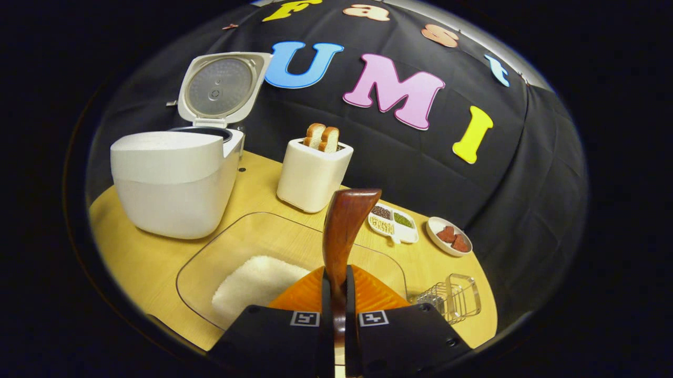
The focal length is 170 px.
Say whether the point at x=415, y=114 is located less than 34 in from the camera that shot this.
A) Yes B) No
A) Yes
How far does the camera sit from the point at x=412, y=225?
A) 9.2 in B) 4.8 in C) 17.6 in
C) 17.6 in
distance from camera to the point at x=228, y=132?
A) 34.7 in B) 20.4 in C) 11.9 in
C) 11.9 in
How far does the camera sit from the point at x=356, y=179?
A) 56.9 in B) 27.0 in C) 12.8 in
B) 27.0 in
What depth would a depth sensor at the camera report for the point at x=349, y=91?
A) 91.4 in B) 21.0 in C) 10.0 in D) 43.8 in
B) 21.0 in
